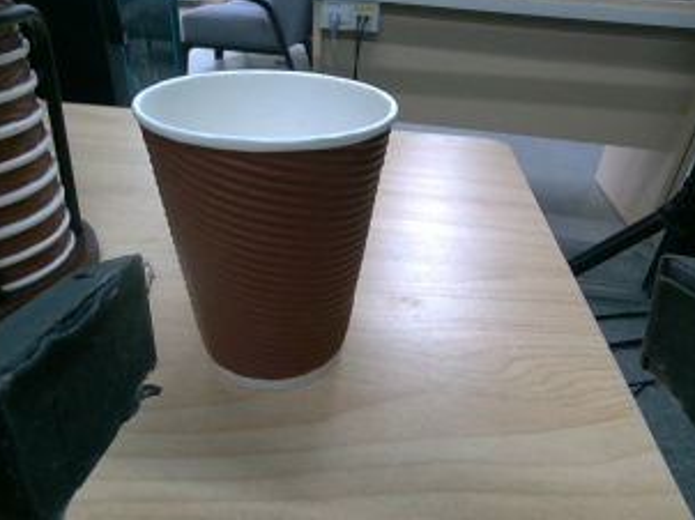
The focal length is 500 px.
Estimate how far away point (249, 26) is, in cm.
316.8
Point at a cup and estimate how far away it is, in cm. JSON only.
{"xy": [265, 219], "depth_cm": 15.3}
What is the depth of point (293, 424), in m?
0.190
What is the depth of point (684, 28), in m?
1.411
